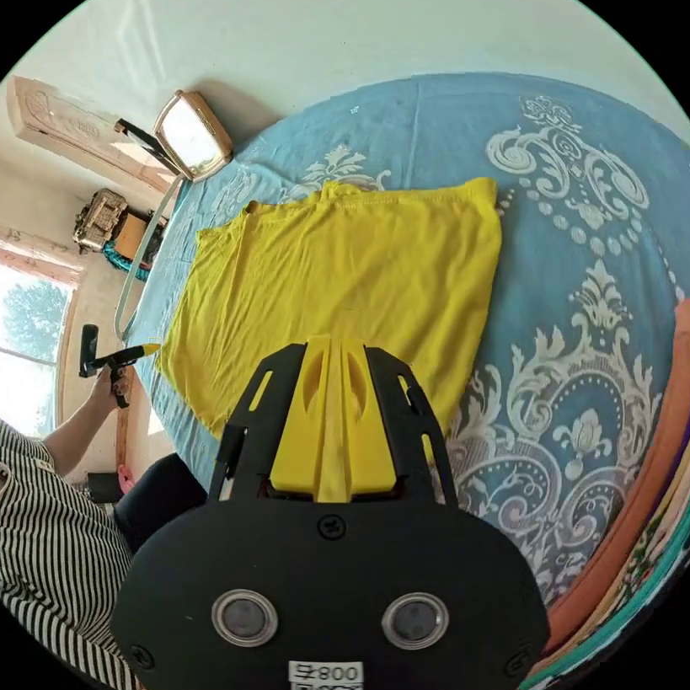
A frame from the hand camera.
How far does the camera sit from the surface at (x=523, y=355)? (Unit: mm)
186

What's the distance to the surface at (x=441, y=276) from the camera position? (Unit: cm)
23.0

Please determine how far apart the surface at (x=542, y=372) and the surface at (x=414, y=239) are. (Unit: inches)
7.7

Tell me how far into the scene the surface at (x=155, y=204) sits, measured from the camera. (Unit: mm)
1572

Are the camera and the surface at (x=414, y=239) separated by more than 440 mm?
No

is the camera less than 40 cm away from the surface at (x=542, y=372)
Yes

